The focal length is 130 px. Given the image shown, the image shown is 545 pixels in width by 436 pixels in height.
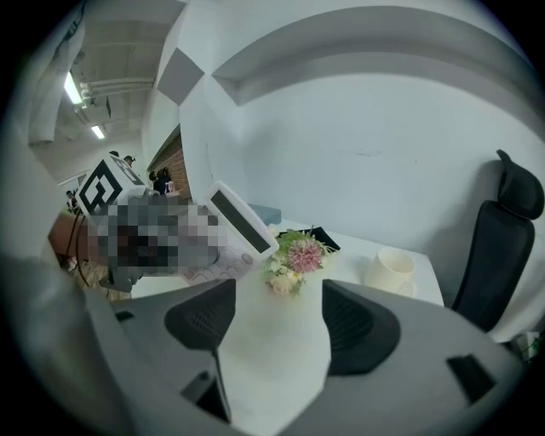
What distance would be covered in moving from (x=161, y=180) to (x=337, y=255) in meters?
2.40

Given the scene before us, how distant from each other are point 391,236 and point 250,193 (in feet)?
2.26

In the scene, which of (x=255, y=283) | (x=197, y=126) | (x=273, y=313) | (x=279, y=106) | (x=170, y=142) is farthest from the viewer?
(x=170, y=142)

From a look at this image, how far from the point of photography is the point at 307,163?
1.560ft

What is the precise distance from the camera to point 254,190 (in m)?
0.69

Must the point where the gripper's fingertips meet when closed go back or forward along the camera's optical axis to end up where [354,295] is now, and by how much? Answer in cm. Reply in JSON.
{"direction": "back", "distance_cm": 4.8}

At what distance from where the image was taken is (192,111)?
1.647ft

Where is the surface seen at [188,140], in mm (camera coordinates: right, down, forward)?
(-513, -443, 604)

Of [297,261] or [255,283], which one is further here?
[255,283]

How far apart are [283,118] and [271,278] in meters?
0.57

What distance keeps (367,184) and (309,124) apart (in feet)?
0.99

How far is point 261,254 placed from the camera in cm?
16.4

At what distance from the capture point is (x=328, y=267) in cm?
31.4

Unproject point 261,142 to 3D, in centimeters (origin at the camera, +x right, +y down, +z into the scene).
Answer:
(-7.2, -34.7, 56.1)

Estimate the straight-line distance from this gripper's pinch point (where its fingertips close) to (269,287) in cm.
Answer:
20.0

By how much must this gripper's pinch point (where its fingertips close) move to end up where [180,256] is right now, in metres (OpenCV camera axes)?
(-0.104, -0.005, 0.020)

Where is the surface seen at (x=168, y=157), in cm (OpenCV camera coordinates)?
(-165.7, -89.9, 152.9)

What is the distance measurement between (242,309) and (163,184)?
213.9 centimetres

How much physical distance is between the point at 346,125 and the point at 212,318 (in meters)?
0.54

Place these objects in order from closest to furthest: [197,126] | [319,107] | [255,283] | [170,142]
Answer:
[255,283]
[319,107]
[197,126]
[170,142]

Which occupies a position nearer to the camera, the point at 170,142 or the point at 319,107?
the point at 319,107

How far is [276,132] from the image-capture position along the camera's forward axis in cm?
49.9

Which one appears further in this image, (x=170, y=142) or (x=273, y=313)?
(x=170, y=142)

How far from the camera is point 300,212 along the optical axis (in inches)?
22.21

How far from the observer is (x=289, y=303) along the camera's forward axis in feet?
0.76

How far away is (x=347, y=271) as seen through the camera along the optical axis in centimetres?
29.4

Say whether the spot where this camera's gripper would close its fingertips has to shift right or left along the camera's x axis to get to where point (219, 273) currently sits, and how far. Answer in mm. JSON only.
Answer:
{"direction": "left", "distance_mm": 72}
